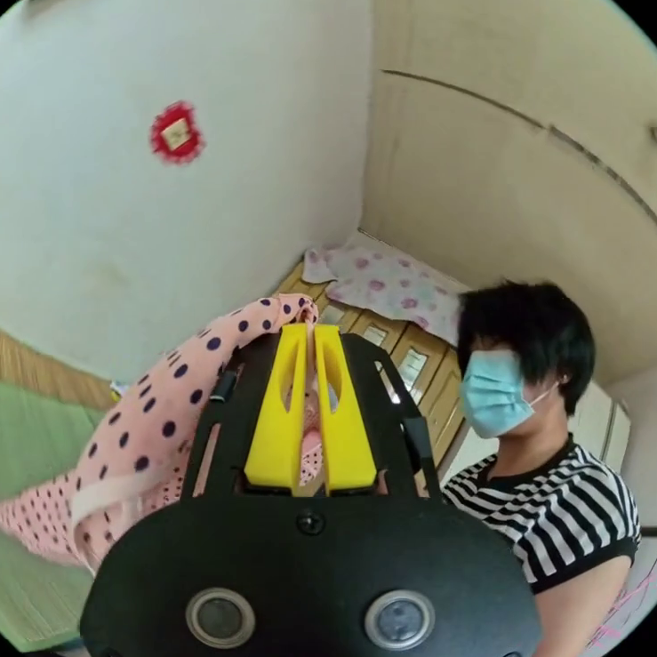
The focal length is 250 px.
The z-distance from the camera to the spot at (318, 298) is 73.0 in.
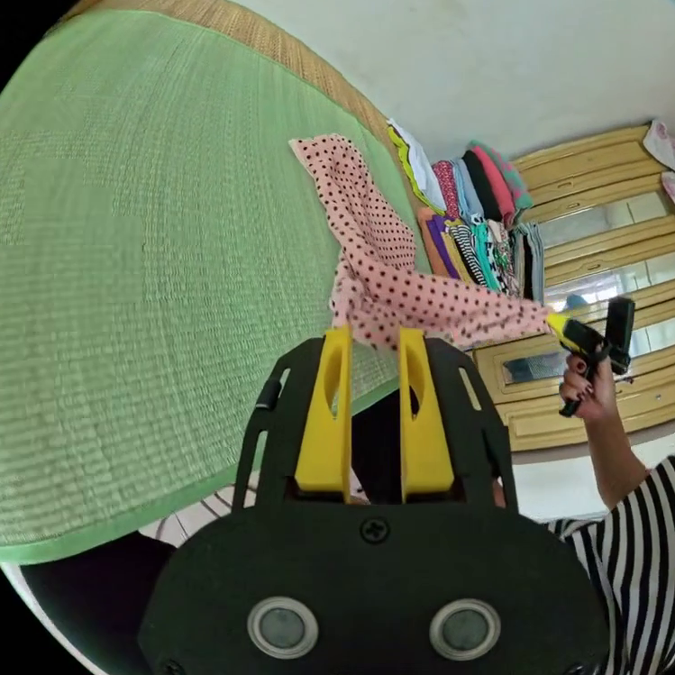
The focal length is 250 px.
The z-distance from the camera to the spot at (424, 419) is 3.0 in.
